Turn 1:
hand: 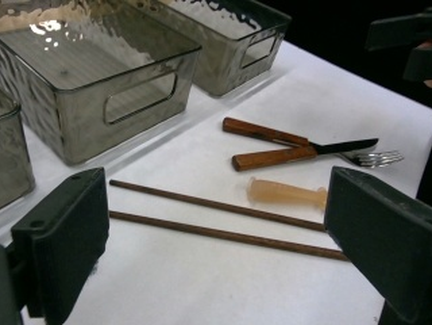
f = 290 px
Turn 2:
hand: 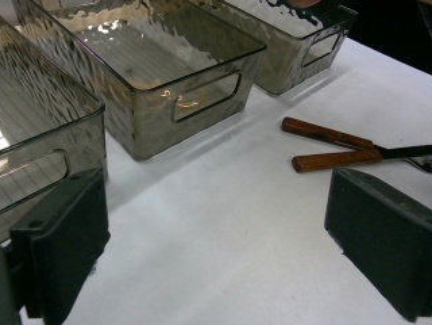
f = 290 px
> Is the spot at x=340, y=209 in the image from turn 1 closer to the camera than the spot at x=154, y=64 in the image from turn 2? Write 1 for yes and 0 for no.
1
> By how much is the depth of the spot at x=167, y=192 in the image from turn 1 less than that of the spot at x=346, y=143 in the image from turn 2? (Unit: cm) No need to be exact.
8
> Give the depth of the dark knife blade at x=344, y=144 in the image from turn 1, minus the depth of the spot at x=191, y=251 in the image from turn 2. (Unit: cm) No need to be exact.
13
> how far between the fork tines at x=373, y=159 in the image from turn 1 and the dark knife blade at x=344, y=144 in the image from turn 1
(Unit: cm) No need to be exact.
4
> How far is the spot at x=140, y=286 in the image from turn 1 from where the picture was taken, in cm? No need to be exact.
19
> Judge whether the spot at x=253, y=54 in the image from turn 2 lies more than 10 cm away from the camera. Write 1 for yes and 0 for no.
1
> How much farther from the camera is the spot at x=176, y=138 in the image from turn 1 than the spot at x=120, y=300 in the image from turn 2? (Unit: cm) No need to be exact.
12
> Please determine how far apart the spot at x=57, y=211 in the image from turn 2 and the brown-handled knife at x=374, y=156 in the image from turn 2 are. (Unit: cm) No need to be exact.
31
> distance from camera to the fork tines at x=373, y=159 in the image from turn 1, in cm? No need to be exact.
36
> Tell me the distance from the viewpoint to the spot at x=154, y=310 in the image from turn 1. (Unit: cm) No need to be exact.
18
